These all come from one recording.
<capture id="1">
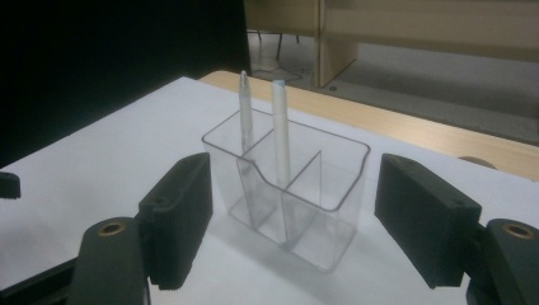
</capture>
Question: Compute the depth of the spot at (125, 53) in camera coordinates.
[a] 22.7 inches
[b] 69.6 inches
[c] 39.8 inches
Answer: c

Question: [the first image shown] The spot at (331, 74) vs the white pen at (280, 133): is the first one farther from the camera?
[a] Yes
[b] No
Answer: a

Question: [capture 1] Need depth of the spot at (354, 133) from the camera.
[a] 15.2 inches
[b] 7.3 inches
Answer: a

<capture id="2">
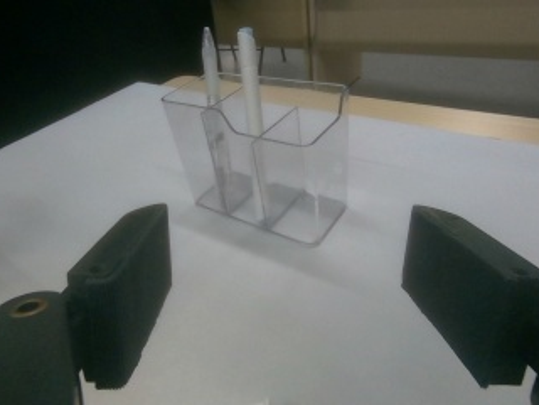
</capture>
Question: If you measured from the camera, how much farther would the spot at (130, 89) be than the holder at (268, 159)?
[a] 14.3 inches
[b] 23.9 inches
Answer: a

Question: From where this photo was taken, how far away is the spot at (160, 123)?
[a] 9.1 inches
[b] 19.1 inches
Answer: b

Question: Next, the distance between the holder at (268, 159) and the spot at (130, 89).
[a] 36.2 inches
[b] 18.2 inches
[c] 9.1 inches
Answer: b

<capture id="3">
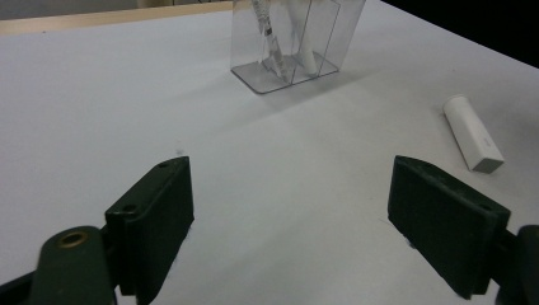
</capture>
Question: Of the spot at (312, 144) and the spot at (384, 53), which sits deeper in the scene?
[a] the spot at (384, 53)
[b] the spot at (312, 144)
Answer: a

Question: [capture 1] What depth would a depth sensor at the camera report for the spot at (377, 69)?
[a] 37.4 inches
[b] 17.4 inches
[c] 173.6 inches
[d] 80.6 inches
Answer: d

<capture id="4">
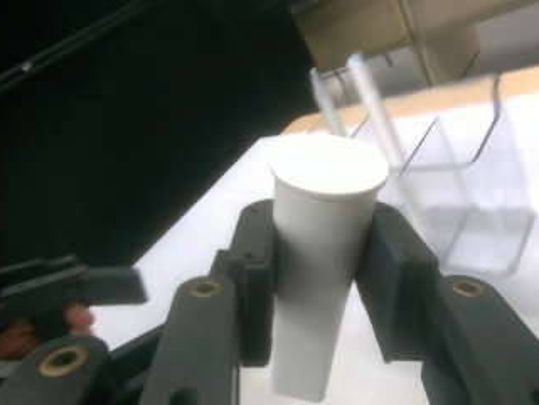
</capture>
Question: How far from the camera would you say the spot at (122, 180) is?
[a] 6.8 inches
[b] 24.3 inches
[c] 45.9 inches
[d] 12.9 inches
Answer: c

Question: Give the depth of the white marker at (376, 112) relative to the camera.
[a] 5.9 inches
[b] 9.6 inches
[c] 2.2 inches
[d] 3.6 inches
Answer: b

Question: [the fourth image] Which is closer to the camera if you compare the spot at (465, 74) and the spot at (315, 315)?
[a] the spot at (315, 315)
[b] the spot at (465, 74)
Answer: a

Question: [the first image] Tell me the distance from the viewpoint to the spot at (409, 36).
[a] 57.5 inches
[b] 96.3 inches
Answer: a

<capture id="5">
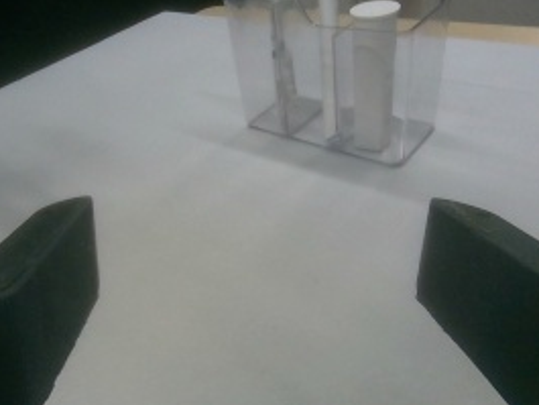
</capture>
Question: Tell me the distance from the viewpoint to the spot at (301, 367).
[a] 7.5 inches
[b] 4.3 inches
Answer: a

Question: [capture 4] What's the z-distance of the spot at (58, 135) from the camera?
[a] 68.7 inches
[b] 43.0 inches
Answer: b

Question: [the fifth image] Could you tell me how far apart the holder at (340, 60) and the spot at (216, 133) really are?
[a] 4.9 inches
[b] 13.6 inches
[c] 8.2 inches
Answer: a

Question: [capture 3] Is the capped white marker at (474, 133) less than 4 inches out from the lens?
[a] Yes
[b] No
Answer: b

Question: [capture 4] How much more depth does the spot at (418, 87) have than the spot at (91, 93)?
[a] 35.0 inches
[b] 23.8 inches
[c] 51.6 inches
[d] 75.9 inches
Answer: a

